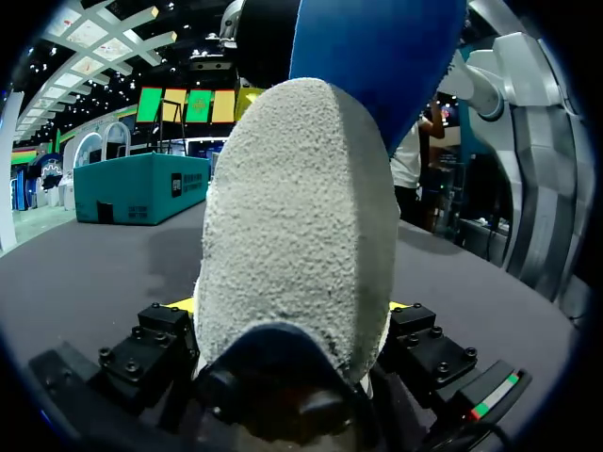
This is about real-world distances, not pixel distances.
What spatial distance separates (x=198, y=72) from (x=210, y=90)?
2.646 feet

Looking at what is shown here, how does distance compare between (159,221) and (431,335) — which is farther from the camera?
(159,221)

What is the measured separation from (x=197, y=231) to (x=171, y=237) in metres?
0.051

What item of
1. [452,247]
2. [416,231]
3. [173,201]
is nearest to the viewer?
[452,247]

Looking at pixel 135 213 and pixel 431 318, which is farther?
pixel 135 213

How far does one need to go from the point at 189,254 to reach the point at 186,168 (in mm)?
324

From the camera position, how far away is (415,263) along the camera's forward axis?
0.241 metres

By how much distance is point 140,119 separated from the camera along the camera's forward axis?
356.5 cm

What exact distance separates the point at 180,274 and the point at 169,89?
21.613ft

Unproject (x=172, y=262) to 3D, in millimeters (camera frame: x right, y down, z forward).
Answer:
(-143, 43, 200)

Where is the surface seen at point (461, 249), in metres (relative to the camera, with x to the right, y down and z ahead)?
(0.353, 0.050, 0.312)

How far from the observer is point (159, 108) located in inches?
75.95

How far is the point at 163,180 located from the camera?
1.100ft

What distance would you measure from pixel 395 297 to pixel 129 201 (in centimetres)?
46.0

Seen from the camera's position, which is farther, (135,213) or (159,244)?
(135,213)

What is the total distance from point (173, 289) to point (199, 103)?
613.3 cm

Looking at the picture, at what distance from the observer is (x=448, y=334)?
10.4 centimetres

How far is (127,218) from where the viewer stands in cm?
30.3

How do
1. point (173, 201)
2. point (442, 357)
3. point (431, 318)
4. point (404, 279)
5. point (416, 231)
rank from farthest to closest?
point (416, 231) > point (173, 201) > point (404, 279) > point (431, 318) > point (442, 357)

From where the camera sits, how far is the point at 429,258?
258 mm

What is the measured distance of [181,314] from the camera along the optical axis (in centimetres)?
6.5

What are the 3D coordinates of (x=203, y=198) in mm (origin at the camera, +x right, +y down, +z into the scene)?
(-300, -89, 601)

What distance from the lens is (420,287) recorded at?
0.178 meters
